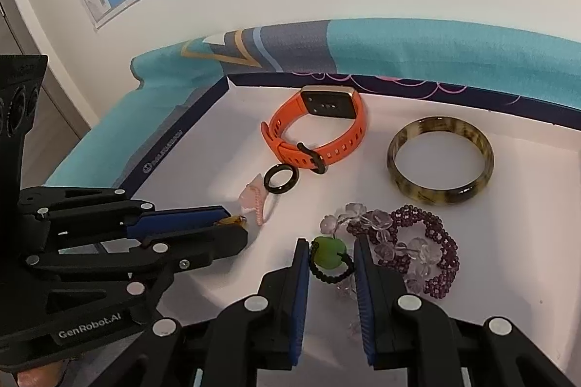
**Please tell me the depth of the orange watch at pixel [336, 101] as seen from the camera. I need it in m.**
Depth: 0.200m.

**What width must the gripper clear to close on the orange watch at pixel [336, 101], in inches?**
2.6in

